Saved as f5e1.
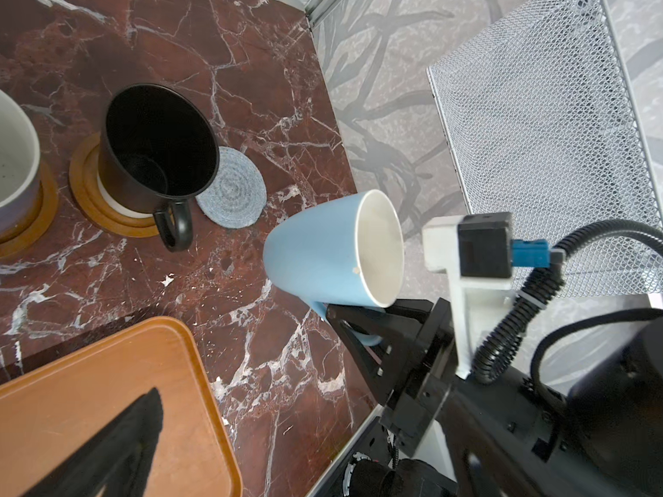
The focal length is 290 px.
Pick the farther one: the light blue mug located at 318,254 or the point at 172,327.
the point at 172,327

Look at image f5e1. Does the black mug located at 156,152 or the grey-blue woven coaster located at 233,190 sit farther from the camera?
the grey-blue woven coaster

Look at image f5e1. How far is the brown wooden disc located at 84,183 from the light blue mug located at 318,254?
234 mm

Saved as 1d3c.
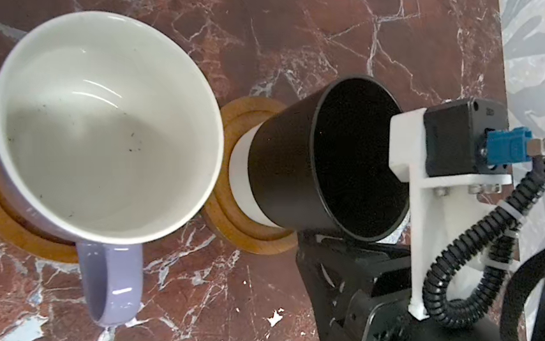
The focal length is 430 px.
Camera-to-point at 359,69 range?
406 mm

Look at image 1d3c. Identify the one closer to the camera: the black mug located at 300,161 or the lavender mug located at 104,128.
the black mug

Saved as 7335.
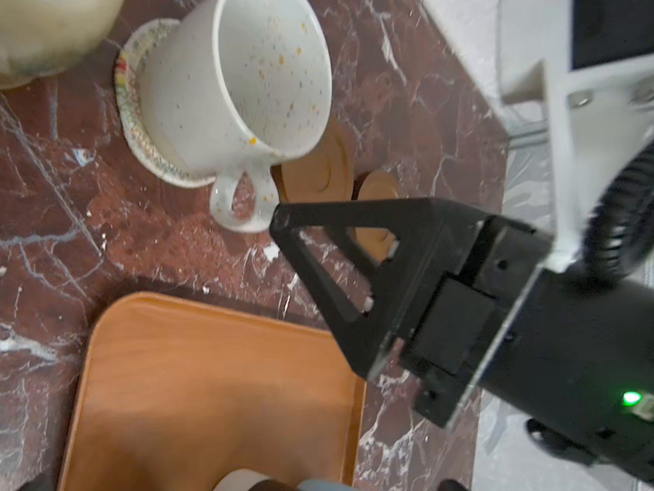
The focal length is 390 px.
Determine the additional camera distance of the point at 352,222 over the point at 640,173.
31 mm

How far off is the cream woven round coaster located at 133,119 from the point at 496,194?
704 mm

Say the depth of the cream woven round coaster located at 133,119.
244 mm

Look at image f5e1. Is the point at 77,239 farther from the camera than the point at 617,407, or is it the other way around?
the point at 77,239

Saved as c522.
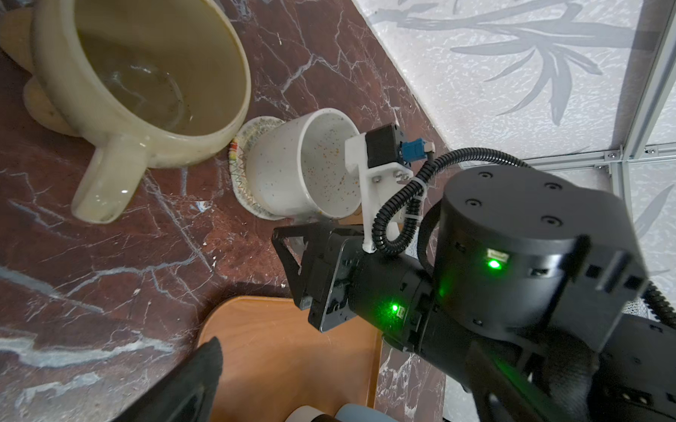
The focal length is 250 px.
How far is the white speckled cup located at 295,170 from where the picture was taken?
194 mm

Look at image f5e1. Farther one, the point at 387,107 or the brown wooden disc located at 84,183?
the point at 387,107

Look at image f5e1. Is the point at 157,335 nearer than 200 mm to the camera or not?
nope

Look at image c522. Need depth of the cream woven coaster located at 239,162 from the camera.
256 mm

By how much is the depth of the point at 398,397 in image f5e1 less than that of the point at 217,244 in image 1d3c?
93 mm

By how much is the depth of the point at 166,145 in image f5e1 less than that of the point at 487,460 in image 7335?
511 mm

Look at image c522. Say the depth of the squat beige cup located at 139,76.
195 mm

